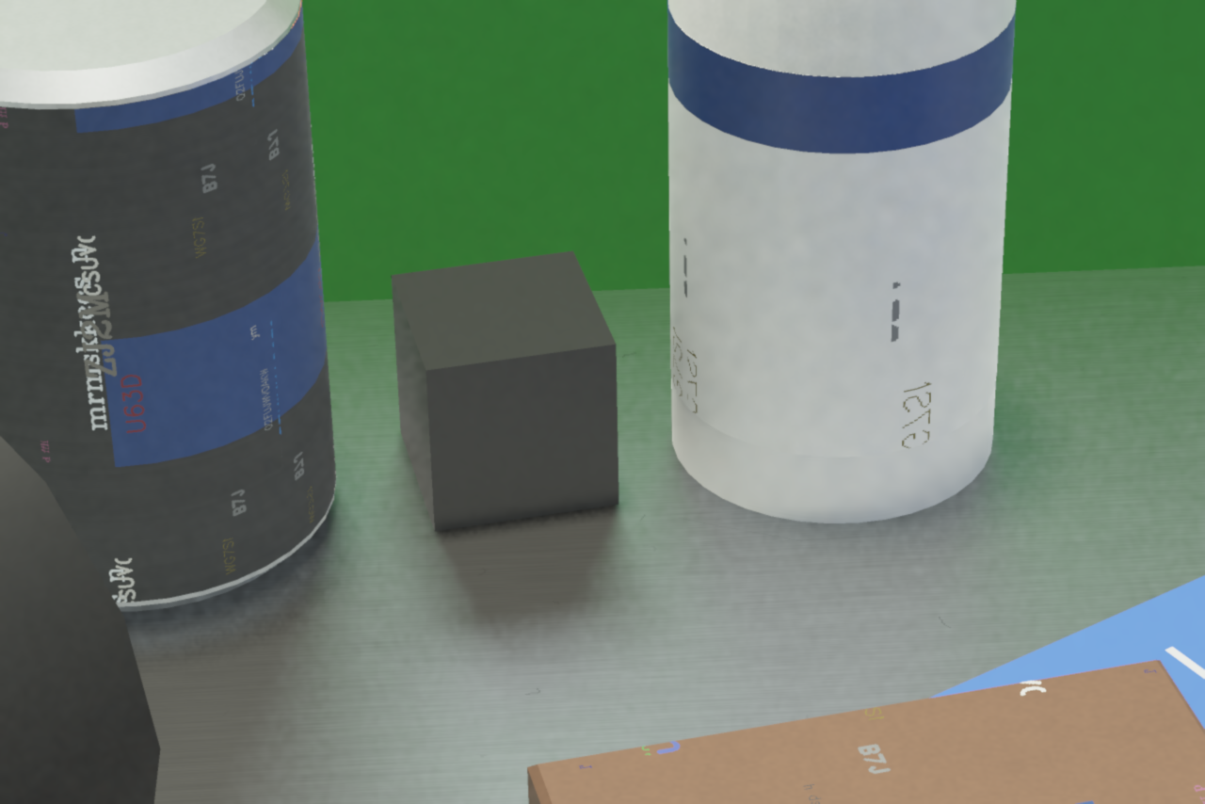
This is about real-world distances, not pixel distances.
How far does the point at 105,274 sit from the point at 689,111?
110mm

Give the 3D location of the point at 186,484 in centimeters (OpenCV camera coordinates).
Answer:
(-7.4, 1.5, 60.2)

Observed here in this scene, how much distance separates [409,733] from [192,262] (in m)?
0.089

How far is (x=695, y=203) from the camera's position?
24.37 inches

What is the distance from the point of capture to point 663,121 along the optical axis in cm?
100.5

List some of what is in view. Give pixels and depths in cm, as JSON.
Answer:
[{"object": "block", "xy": [506, 390], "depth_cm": 62.6}]

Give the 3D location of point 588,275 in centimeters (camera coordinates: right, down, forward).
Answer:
(-0.4, -3.8, 103.2)

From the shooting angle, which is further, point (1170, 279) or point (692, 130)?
point (1170, 279)

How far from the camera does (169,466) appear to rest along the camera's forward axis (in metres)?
0.599

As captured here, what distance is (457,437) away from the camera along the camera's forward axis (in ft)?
2.063

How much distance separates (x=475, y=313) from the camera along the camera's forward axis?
63.6 centimetres

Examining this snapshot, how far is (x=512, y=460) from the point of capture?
2.081 feet

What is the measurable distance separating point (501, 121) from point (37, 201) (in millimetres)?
441

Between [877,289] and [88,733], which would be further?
[877,289]

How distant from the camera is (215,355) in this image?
23.31 inches

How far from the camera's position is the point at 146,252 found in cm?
57.6

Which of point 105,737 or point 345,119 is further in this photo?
point 345,119

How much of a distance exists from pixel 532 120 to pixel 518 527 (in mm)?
379
